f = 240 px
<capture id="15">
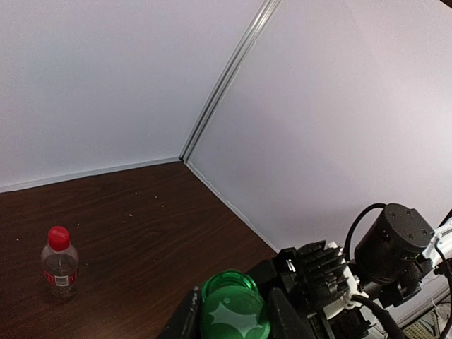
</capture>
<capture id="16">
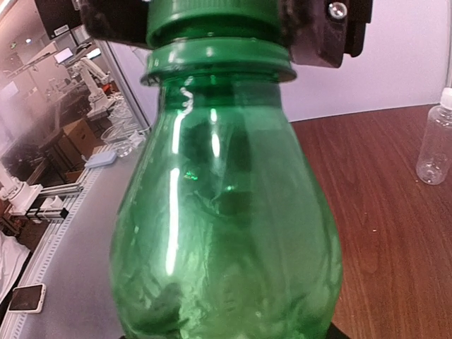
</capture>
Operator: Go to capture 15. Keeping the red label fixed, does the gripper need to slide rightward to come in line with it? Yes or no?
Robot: no
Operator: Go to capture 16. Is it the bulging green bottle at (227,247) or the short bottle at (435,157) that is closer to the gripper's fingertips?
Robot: bulging green bottle
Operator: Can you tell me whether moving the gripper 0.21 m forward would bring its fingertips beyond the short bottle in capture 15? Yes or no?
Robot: yes
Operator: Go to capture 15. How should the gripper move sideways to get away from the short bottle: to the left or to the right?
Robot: right
